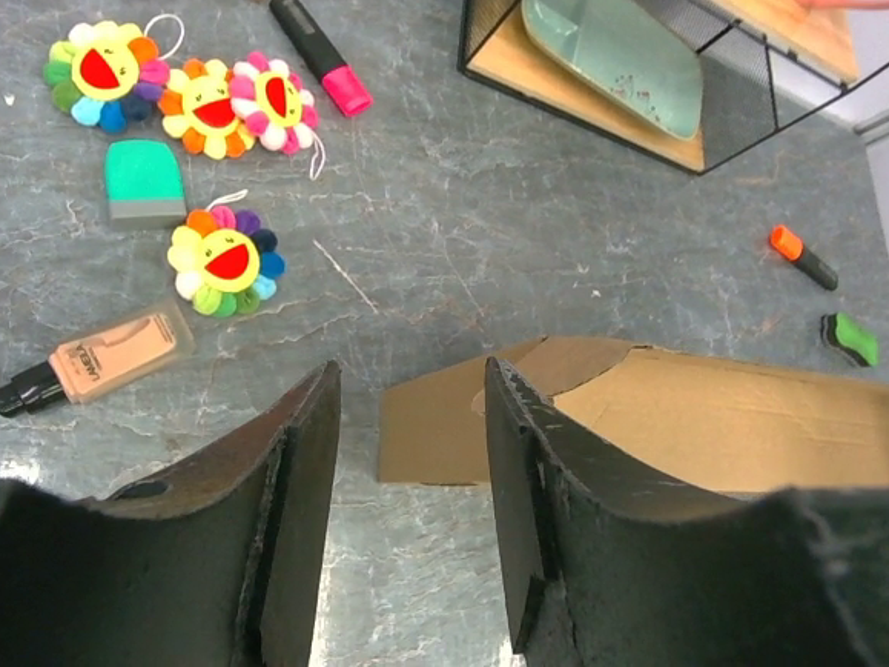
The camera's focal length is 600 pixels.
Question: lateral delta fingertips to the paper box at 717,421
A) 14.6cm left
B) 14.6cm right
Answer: B

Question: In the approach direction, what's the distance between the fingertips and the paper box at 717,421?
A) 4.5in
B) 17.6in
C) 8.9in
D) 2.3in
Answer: D

